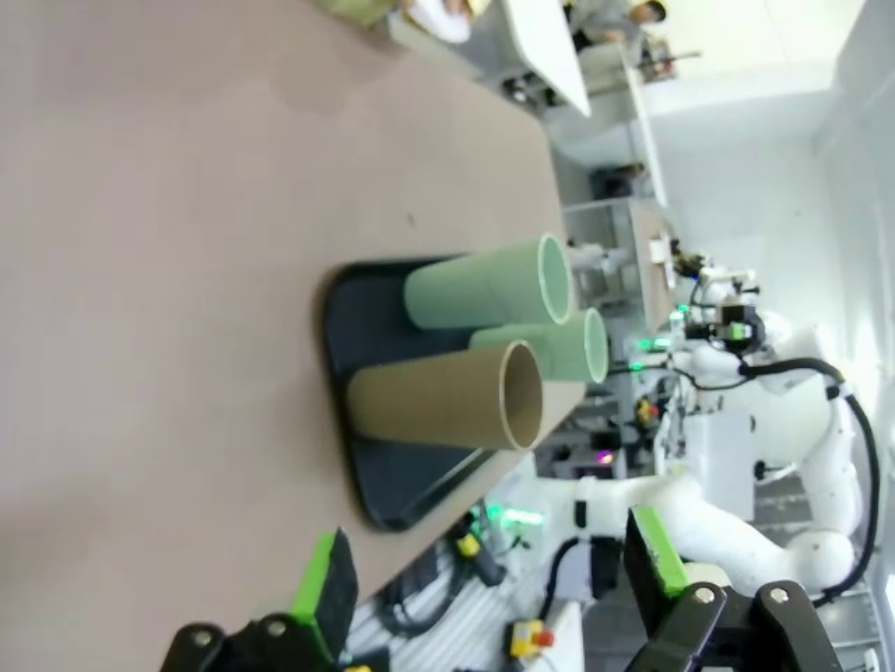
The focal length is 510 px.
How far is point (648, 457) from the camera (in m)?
2.34
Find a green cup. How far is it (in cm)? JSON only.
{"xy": [520, 283], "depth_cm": 45.7}
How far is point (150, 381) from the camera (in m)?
0.29
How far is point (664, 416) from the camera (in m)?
2.46
